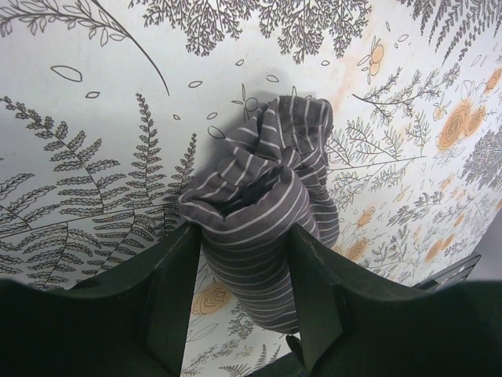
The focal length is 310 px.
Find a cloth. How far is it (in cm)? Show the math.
Pixel: (267, 188)
Endpoints: (228, 287), (308, 100)
Apparent size = sqrt((308 - 228)^2 + (287 - 100)^2) = 203 px
Actual size: about 9.7 cm
Distance = focal length * actual size / apparent size = 310 * 9.7 / 203 = 14.8 cm
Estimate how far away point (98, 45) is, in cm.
9.6
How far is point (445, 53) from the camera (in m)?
0.21
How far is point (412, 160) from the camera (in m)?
0.26
